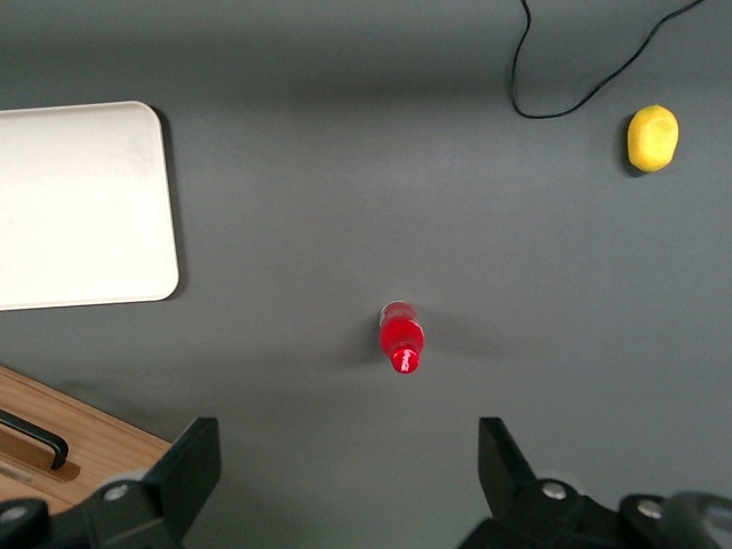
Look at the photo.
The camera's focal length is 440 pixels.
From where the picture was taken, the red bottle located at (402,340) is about 0.459 m away.
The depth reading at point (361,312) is 0.619 m.
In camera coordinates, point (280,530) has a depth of 0.665 m.
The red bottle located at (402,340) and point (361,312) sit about 0.167 m from each other.
